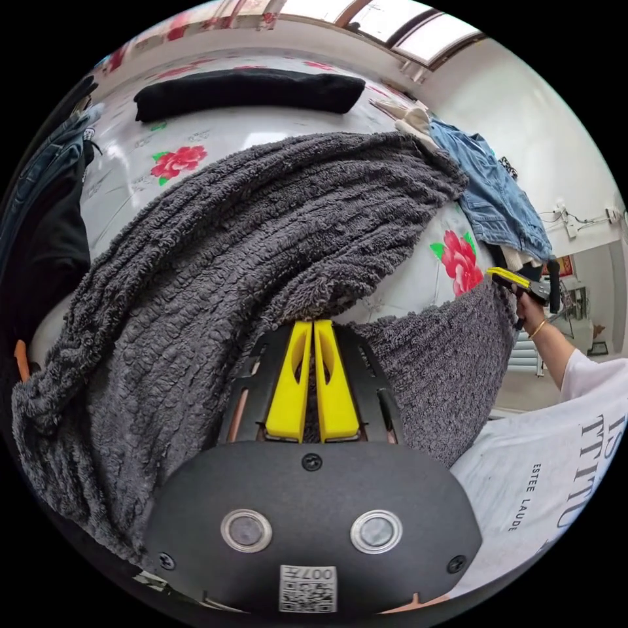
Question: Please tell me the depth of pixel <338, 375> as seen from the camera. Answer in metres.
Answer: Looks like 0.083 m.

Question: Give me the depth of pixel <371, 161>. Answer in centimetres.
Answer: 19.1 cm or so.

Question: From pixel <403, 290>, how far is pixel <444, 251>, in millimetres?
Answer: That's roughly 151 mm.

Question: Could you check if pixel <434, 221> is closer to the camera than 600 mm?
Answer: yep

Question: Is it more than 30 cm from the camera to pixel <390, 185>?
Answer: nope

